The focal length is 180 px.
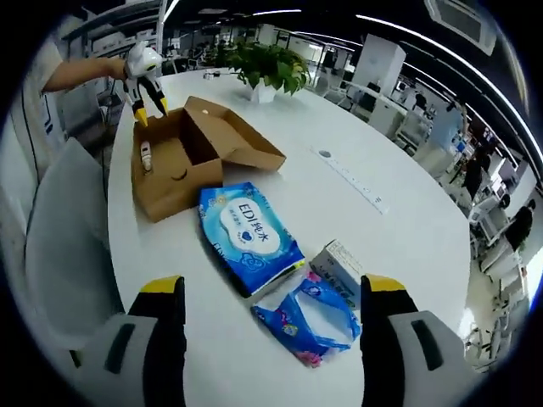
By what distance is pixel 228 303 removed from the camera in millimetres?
221

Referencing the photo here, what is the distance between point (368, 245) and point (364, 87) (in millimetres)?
3915

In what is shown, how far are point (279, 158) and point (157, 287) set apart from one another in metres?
0.333

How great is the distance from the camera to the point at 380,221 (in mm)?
374

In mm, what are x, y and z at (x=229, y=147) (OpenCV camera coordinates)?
(-87, -107, 346)

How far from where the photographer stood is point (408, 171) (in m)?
0.591

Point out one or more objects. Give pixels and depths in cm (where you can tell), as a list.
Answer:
- grey chair (64, 254)
- potted plant (267, 64): 56.0 cm
- power strip (352, 178): 46.5 cm
- box (174, 182): 25.2 cm
- small white carton (344, 263): 22.4 cm
- small blue soft pack (310, 318): 17.7 cm

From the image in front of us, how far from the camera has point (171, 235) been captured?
0.892ft

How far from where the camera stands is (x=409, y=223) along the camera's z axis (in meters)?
0.388

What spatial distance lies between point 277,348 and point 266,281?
105mm

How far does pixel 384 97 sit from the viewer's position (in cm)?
256.3

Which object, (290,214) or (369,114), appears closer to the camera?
(290,214)

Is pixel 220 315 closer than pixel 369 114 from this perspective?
Yes

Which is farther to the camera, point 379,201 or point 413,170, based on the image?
point 413,170

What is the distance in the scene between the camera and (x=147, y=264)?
0.746ft

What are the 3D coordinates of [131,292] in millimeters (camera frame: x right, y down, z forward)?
(-222, 146, 189)

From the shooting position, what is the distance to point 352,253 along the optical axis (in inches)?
12.11

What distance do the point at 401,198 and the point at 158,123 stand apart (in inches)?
29.68
